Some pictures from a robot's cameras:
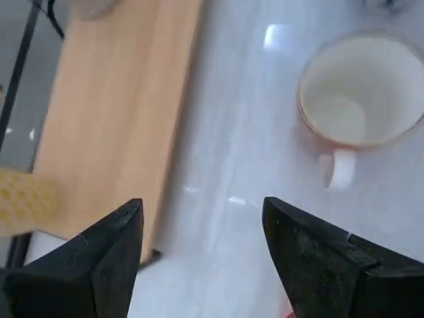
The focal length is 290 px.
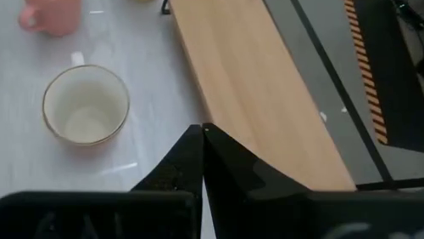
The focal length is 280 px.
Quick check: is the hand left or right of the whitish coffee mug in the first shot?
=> Left.
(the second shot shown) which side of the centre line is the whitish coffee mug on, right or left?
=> Left.
